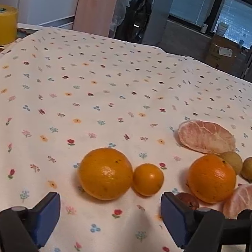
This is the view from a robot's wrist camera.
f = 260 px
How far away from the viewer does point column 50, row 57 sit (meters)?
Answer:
Close to 0.348 m.
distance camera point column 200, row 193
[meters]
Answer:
0.207 m, roughly.
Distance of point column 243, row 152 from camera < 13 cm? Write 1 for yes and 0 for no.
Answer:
0
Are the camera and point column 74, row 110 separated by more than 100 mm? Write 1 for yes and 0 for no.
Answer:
1
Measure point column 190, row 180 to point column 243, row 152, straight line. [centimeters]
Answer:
That's roughly 12.3 cm.
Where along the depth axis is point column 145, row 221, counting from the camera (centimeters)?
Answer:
Estimated at 18.2 cm.
